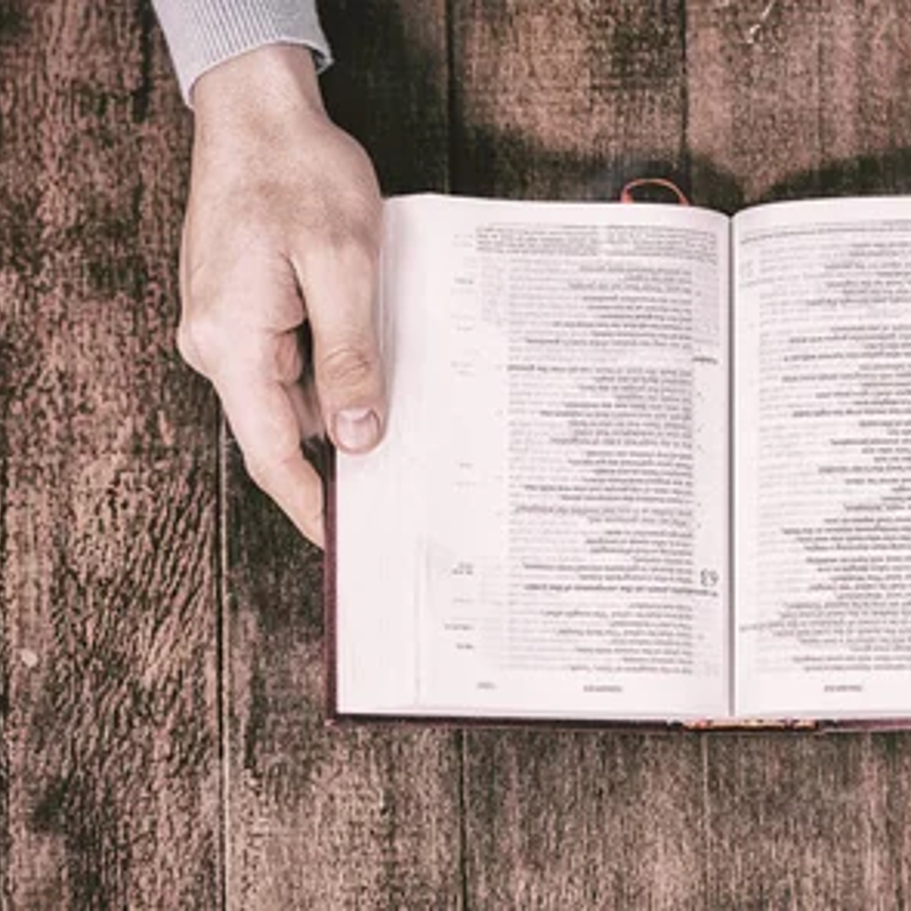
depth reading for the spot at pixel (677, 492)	890 millimetres
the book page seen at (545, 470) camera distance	890 millimetres
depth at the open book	895 millimetres
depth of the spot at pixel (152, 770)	933 millimetres
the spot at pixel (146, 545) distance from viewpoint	938 millimetres
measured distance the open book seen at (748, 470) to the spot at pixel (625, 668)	91 millimetres
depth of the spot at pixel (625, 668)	883 millimetres
